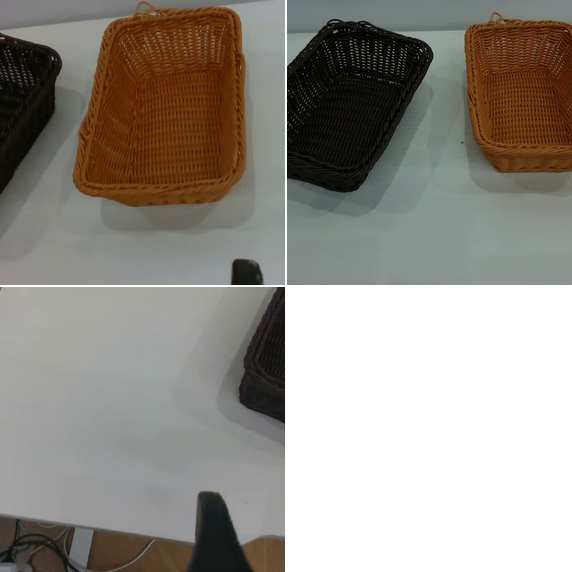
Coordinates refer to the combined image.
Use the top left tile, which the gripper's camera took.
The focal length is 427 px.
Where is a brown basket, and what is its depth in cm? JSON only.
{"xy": [165, 113], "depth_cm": 59.5}
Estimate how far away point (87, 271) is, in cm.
49.9
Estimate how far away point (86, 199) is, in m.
0.548
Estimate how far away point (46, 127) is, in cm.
61.8
